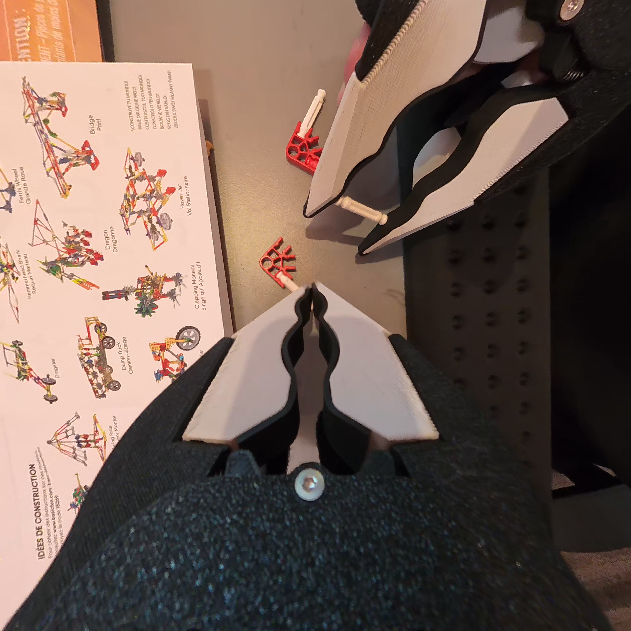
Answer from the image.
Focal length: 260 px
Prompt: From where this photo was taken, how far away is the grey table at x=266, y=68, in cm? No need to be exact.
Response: Approximately 17 centimetres

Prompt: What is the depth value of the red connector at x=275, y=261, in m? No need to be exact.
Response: Approximately 0.18 metres

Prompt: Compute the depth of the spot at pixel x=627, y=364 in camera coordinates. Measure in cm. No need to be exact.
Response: Approximately 18 centimetres

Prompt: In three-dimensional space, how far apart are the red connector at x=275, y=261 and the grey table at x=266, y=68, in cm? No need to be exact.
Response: Approximately 12 centimetres

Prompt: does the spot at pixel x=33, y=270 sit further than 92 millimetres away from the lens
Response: Yes

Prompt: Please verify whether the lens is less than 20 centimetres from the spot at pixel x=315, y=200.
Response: Yes

